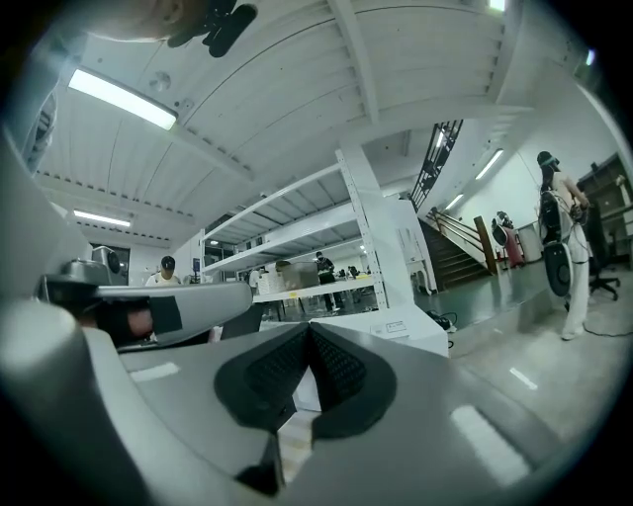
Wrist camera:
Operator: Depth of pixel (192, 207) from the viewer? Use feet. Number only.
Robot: 8.2
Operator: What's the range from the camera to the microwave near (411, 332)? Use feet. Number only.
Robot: 0.9
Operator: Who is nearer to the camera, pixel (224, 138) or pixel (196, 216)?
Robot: pixel (224, 138)
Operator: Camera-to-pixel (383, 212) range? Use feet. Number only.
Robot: 4.0
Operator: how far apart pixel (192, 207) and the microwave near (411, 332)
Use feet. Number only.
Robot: 12.0
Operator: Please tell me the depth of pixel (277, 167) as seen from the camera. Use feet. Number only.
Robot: 6.6
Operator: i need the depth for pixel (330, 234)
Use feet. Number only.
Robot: 4.2
